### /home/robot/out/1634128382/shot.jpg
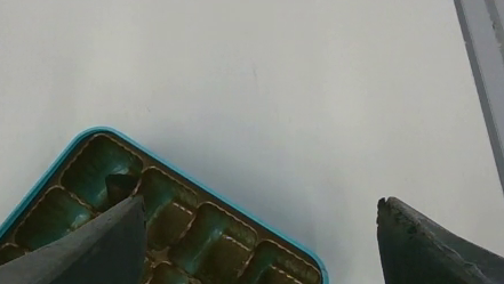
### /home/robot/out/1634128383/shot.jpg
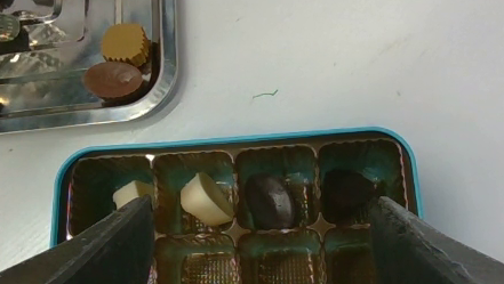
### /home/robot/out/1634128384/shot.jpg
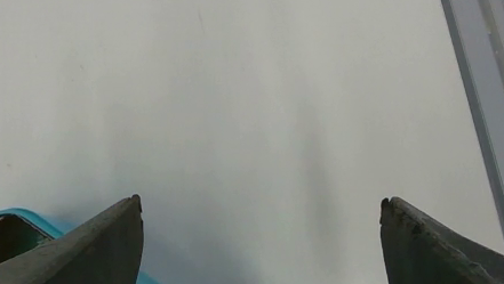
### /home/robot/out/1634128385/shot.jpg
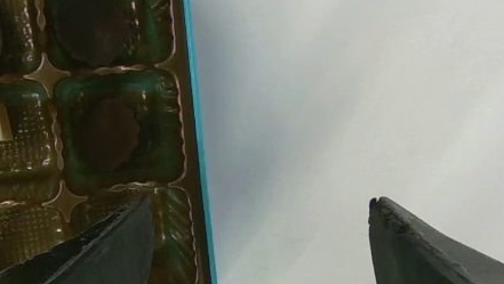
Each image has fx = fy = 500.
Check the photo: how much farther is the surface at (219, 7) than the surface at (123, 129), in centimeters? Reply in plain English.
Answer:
The depth offset of the surface at (219, 7) relative to the surface at (123, 129) is 3.8 centimeters.
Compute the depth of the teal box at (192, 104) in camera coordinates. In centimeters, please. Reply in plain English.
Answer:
The teal box at (192, 104) is at a depth of 16.9 centimeters.
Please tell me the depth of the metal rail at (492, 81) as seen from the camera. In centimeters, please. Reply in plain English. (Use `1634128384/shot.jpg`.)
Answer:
The depth of the metal rail at (492, 81) is 34.4 centimeters.
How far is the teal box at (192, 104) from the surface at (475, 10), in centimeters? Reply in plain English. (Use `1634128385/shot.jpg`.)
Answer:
Going straight from the teal box at (192, 104) to the surface at (475, 10) covers 19.3 centimeters.
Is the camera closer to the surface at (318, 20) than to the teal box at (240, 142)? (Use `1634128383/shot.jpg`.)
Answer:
no
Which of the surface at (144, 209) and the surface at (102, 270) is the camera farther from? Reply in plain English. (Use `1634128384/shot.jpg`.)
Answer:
Between the surface at (144, 209) and the surface at (102, 270), the greater distance from the camera belongs to the surface at (144, 209).
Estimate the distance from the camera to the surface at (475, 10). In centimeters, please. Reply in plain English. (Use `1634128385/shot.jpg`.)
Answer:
The distance between the camera and the surface at (475, 10) comes out to 27.8 centimeters.
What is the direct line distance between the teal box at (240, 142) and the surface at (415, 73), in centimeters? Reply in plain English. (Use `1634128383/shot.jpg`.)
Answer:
Measured point to point, the teal box at (240, 142) and the surface at (415, 73) are 13.4 centimeters apart.
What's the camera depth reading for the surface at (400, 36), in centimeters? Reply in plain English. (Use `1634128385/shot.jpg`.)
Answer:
The estimated depth of the surface at (400, 36) from the camera is 26.3 centimeters.
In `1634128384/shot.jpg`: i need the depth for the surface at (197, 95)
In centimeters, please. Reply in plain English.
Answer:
Seen from the camera, the surface at (197, 95) lies at a depth of 33.4 centimeters.
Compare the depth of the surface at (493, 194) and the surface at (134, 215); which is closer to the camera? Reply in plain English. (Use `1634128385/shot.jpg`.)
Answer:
Of the surface at (493, 194) and the surface at (134, 215), nearest the camera position is the surface at (134, 215).
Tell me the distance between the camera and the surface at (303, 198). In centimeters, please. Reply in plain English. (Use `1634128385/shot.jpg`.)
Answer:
The depth of the surface at (303, 198) is 25.4 centimeters.
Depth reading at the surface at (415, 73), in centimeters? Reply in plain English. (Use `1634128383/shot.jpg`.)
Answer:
In camera coordinates, the surface at (415, 73) has a depth of 31.3 centimeters.
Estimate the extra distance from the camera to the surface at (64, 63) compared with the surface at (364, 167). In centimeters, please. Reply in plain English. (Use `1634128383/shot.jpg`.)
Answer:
The surface at (64, 63) sits deeper in the scene than the surface at (364, 167), by 7.8 centimeters.
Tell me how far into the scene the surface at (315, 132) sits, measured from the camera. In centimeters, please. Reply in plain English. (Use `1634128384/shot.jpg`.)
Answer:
The surface at (315, 132) has a depth from the camera of 32.4 centimeters.
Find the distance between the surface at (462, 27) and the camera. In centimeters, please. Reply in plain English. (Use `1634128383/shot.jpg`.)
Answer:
The surface at (462, 27) lies at roughly 32.0 centimeters from the camera.
